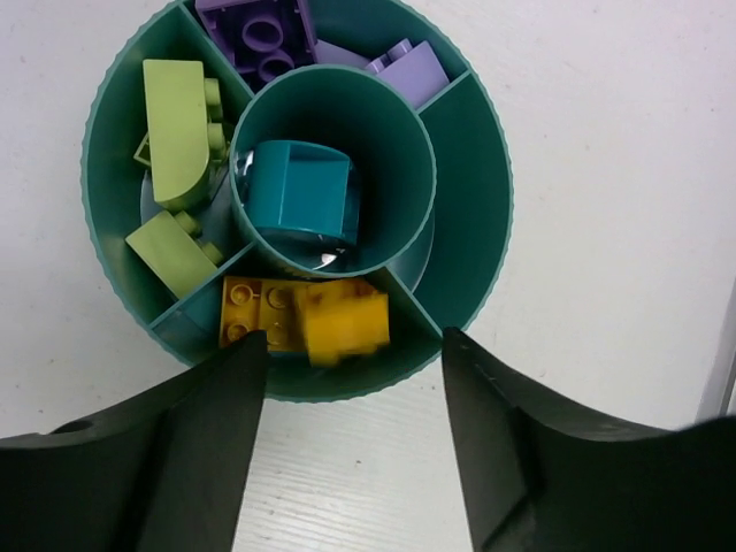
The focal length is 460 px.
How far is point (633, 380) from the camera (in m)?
0.315
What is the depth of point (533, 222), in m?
0.290
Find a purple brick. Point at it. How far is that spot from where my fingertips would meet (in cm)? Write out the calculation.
Where the fingertips would meet: pixel (354, 338), depth ≈ 14.9 cm
Purple brick: pixel (265, 37), depth ≈ 15.2 cm
Ahead = object depth - fingertip depth = 15.2 - 14.9 = 0.3 cm
Right of the fingertips ≈ -3.0 cm
Down from the fingertips ≈ -10.1 cm
Straight-line distance = √(ahead² + right² + down²) = √(0.3² + (-3.0)² + (-10.1)²) = 10.5 cm
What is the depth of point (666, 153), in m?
0.322
